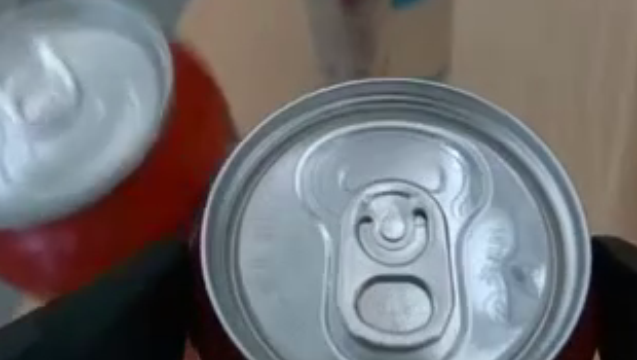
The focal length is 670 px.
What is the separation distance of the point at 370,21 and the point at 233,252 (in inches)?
5.15

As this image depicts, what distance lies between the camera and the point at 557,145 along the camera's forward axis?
9.47 inches

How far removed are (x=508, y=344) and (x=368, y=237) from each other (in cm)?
2.3

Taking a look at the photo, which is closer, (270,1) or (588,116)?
(588,116)

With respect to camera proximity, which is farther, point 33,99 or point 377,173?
point 33,99

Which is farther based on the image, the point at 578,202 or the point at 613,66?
the point at 613,66

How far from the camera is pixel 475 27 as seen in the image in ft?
0.887

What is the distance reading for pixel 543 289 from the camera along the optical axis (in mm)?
87

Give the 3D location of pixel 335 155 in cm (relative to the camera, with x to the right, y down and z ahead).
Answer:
(0.3, -0.4, 10.0)

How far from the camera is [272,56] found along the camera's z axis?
27.8cm

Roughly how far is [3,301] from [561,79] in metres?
1.338

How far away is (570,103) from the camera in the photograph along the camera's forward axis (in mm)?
248

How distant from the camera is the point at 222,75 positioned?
0.279 metres

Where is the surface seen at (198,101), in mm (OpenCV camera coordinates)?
(-22, -15, 124)

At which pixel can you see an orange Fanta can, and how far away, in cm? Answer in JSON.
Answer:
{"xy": [391, 274], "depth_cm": 8.9}

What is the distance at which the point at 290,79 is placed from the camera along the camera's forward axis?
0.271m

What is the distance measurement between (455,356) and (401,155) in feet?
0.100

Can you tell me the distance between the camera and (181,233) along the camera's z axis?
124 mm
